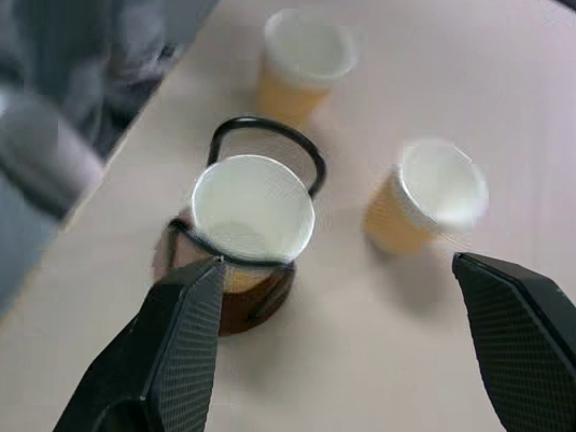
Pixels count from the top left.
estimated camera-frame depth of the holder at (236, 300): 310 mm
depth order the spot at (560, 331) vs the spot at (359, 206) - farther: the spot at (359, 206)
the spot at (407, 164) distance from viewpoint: 323 mm
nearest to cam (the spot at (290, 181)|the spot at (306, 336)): the spot at (290, 181)
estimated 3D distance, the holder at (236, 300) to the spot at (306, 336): 62 mm
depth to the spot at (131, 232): 318 mm
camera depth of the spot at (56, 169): 476 mm
